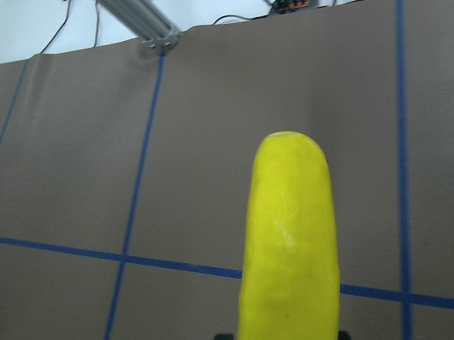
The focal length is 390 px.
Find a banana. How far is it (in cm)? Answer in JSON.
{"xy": [289, 301], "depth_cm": 12.8}
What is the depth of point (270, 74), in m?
0.597
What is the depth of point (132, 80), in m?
0.722
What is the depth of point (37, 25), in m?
1.139
